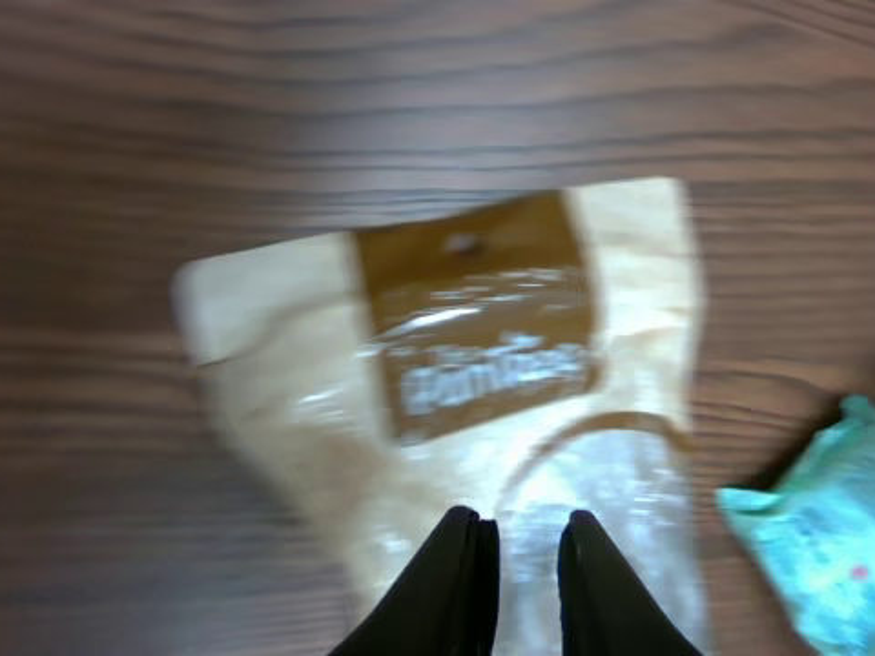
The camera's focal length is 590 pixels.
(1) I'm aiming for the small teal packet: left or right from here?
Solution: Right.
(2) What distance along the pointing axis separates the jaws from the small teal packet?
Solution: Still 9.6 cm.
